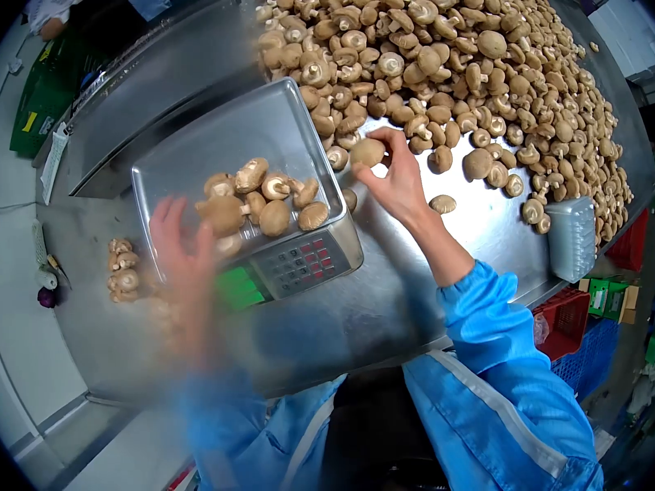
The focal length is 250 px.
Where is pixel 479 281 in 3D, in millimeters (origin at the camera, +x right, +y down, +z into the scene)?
(187, 45, 270)

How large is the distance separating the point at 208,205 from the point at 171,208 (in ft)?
0.157

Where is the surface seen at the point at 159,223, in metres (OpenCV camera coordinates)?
(-0.201, -0.025, 0.253)

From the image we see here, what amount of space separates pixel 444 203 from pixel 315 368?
17.08 inches

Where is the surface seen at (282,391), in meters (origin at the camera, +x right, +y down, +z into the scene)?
(-0.114, 0.364, 0.546)

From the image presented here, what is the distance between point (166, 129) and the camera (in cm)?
34.0

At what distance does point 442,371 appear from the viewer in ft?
0.861

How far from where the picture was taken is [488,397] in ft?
0.595

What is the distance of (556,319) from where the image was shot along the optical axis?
114.7 centimetres

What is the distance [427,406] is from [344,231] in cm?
28.0

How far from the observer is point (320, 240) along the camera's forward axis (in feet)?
1.291

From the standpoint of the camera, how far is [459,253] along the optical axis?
0.991 feet

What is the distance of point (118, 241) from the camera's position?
0.451 metres

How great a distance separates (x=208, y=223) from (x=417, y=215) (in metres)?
0.256

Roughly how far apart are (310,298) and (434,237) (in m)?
0.261

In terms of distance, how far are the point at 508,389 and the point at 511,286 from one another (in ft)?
0.457

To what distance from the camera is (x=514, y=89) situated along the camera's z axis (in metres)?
0.316

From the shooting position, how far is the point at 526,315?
0.836ft
